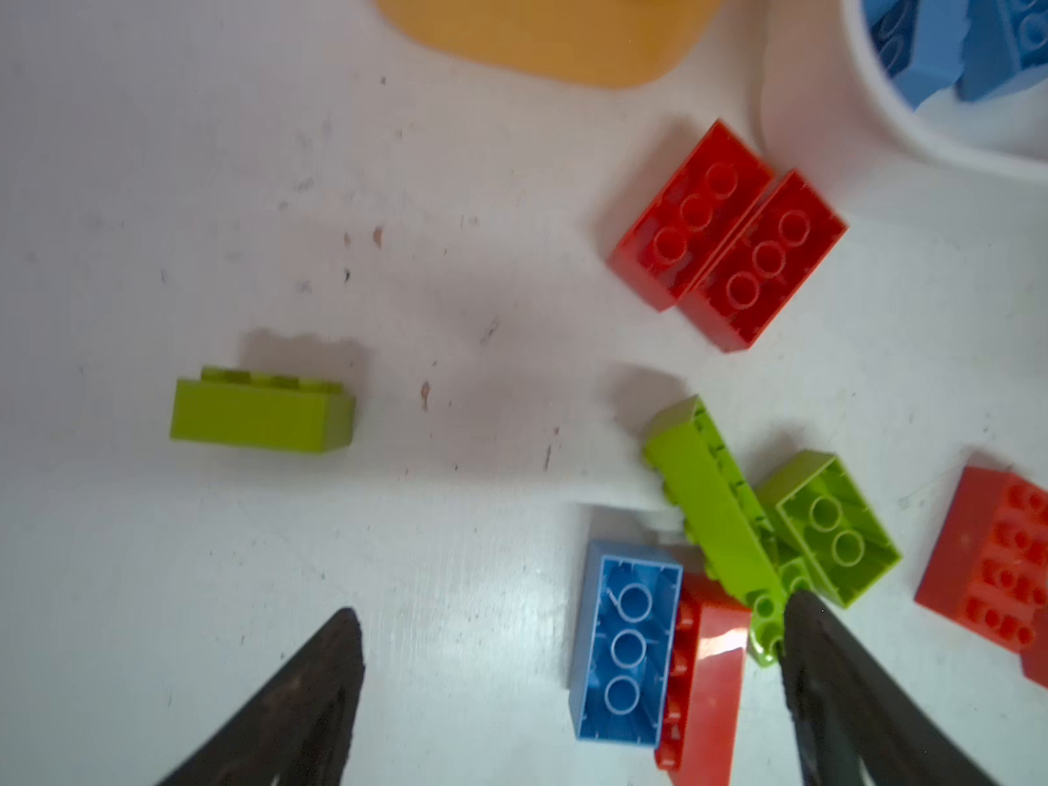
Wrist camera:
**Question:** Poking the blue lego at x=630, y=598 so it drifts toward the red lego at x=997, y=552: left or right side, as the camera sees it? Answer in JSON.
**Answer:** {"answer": "left"}

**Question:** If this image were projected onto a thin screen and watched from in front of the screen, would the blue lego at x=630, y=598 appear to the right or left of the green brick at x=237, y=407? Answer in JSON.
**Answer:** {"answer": "right"}

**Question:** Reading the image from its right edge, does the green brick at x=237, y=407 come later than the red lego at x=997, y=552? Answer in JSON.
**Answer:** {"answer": "yes"}

